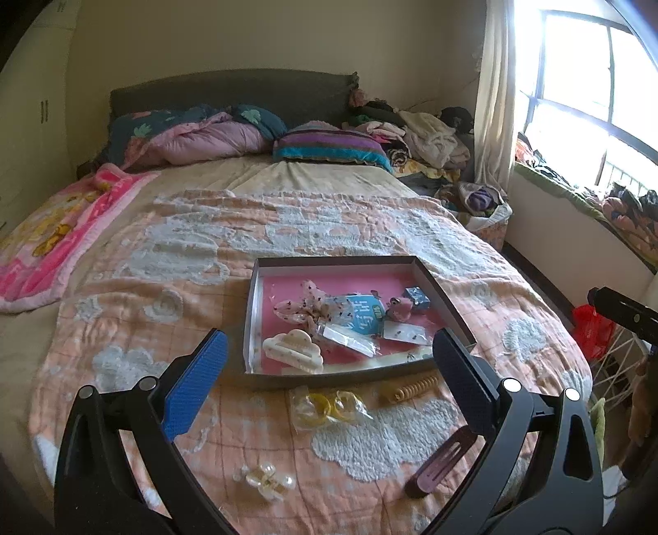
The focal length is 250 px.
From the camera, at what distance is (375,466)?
201 millimetres

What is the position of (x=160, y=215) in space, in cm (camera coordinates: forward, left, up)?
(58.9, 47.2, 13.0)

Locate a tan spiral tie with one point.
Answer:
[409, 387]

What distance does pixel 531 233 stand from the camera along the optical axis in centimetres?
137.7

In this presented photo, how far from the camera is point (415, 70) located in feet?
5.889

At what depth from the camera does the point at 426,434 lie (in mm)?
233

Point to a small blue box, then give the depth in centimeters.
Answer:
[416,296], 39.0 centimeters

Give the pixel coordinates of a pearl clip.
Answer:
[265, 482]

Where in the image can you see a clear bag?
(327,405)

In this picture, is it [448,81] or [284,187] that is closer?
[284,187]

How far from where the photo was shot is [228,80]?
1.522 meters

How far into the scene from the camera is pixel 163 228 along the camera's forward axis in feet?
1.751

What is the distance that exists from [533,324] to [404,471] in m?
0.403

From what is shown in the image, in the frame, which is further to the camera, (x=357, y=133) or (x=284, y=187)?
(x=357, y=133)

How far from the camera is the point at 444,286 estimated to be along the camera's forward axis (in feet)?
1.488

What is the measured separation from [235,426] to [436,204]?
86.0 cm

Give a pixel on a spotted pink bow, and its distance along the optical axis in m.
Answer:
(304, 307), 0.344 m

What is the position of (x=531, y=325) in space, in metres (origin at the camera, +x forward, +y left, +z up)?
(0.382, -0.417, -0.130)

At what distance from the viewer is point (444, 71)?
1.747 m

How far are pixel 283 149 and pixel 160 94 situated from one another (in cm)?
143.6

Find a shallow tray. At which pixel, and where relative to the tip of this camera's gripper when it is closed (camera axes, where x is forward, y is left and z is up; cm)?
[256,313], offset (23.0, 10.6, -4.1)

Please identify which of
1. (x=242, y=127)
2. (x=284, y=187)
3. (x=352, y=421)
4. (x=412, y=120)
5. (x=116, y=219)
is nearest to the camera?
(x=352, y=421)

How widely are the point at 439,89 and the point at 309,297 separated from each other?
8.403 ft
